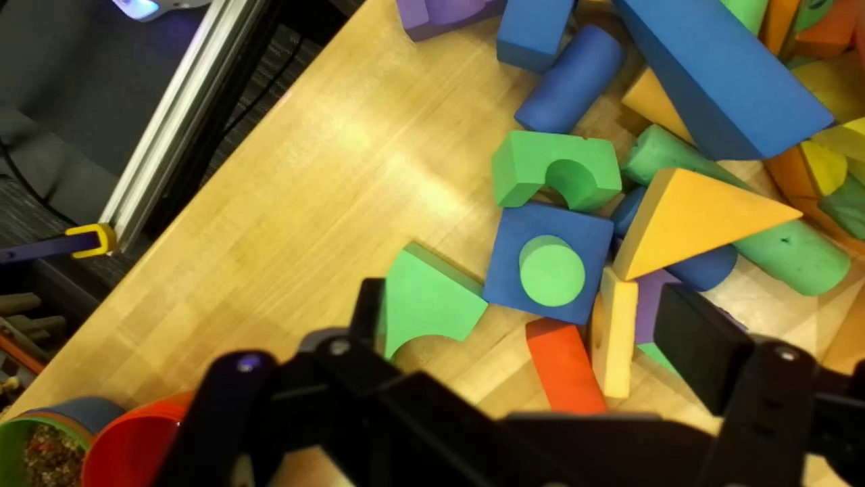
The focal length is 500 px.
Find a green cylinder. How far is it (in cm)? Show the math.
Location: (555, 274)
Endpoints: (519, 271), (584, 271)
Apparent span = 584 − 519 = 65 px
Actual span ≈ 3.9 cm
Distance = focal length × actual span ÷ apparent span = 500 × 3.9 ÷ 65 = 30.0 cm
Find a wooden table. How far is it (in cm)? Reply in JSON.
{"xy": [304, 223], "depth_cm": 40.9}
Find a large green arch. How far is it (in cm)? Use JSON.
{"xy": [433, 297], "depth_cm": 36.4}
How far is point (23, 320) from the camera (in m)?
1.299
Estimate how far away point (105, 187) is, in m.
0.472
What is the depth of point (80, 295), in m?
1.433
